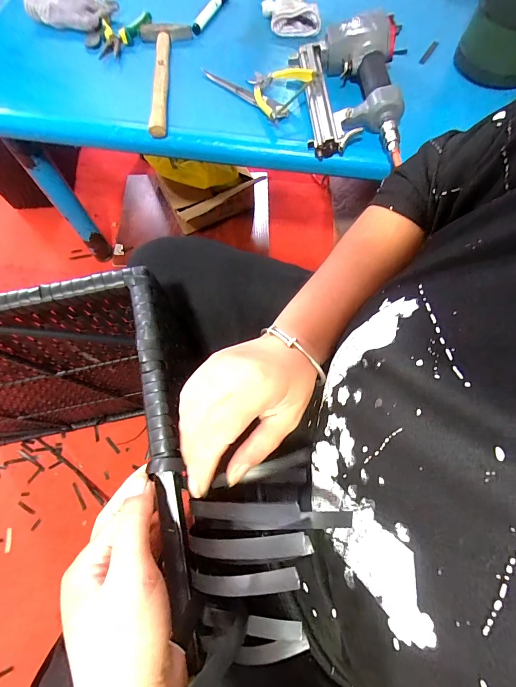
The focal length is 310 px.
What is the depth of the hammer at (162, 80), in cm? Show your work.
Edges: (164, 23), (164, 137)
Real size across the line of sight ≈ 19.6 cm
Size in pixels = 137 − 23 = 114 px
Distance from the camera = focal length × real size ÷ size in pixels = 310 × 19.6 ÷ 114 = 53.3 cm
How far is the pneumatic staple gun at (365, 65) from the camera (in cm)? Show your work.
Edges: (391, 13), (392, 167)
Real size across the line of sight ≈ 23.8 cm
Size in pixels = √((392 − 391)² + (167 − 13)²) = 154 px
Distance from the camera = focal length × real size ÷ size in pixels = 310 × 23.8 ÷ 154 = 47.9 cm
